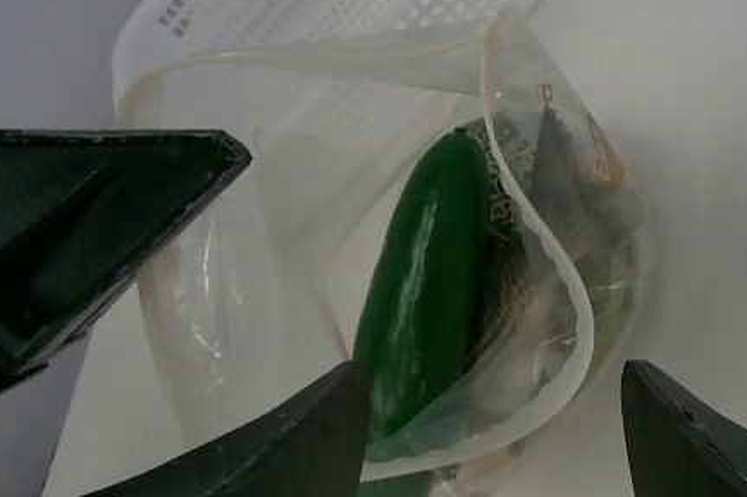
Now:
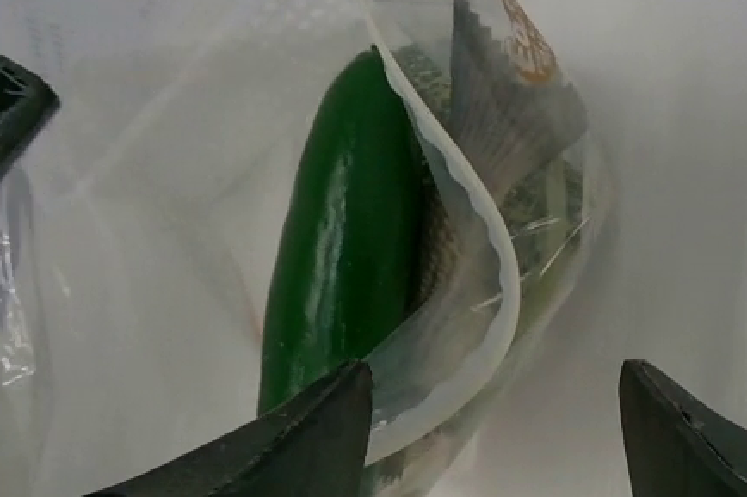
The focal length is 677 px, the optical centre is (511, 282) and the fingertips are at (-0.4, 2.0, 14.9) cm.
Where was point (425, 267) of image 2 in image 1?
[494, 313]
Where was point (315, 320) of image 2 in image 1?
[396, 348]
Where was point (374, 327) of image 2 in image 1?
[441, 357]
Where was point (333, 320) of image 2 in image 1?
[408, 349]
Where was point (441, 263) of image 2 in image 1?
[510, 311]
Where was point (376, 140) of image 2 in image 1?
[453, 207]
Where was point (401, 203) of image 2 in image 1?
[470, 260]
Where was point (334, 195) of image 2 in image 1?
[417, 248]
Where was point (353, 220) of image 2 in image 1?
[430, 270]
